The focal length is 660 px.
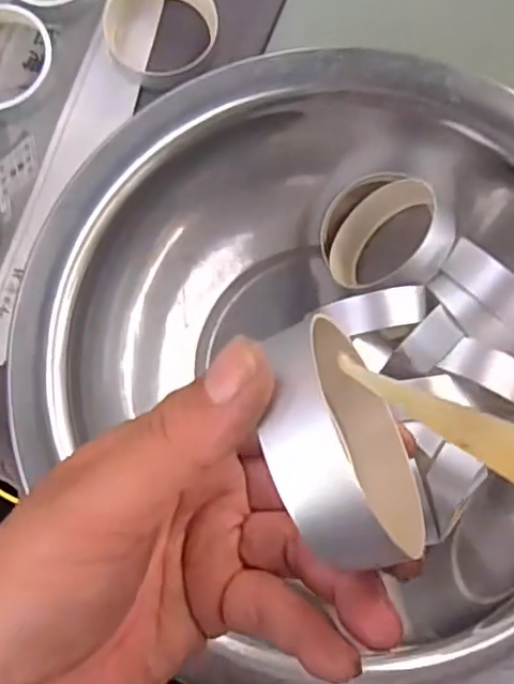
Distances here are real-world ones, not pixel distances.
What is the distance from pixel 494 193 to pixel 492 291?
2.85 inches

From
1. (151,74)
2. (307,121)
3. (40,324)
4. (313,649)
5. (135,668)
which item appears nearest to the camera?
(313,649)

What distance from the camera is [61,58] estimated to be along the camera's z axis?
0.380 metres

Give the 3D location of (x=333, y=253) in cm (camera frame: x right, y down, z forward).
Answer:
(4.2, -5.0, 36.9)

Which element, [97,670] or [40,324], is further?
[40,324]

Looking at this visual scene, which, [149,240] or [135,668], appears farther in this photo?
[149,240]

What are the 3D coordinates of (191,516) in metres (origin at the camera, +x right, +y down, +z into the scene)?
(-0.022, 0.056, 0.212)

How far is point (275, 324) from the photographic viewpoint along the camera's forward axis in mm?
382

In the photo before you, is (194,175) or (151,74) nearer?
(194,175)

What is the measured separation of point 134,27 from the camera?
1.259ft

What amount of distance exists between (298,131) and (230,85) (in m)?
0.043

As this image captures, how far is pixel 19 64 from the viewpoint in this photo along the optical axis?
15.09 inches

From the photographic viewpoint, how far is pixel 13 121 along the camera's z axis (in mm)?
378

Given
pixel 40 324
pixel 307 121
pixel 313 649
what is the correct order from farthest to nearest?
pixel 307 121 → pixel 40 324 → pixel 313 649

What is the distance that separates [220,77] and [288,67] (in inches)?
1.35

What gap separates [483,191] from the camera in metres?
0.364

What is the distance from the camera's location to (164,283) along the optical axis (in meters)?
0.337

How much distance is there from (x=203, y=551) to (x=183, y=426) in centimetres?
7.2

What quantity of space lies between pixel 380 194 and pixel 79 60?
0.194 meters

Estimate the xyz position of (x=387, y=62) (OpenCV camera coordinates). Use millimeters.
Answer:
(64, -139, 330)

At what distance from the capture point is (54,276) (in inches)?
12.35

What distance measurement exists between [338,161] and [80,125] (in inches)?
5.97

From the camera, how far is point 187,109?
325 millimetres
